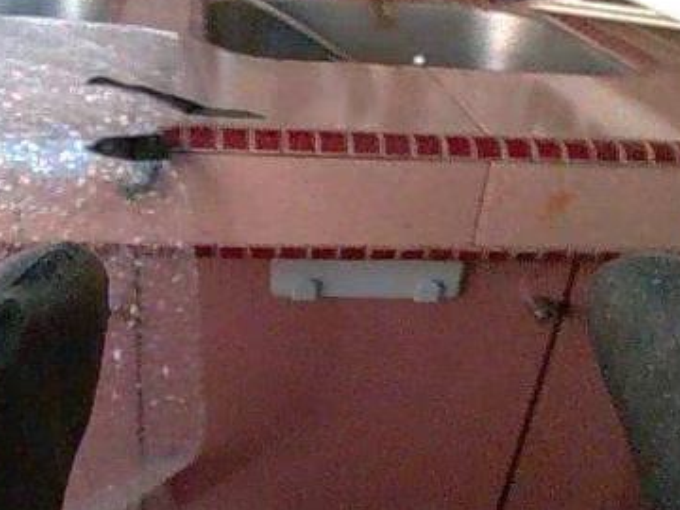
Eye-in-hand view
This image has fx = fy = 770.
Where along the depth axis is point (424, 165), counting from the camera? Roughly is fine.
Around 0.45 metres
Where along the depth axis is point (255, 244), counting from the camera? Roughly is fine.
Around 0.46 metres
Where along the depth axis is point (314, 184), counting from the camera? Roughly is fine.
Around 0.44 metres
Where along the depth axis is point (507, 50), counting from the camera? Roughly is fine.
Around 0.86 metres
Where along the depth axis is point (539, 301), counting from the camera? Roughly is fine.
Around 0.58 metres
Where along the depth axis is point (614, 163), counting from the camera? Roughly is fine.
Around 0.47 metres
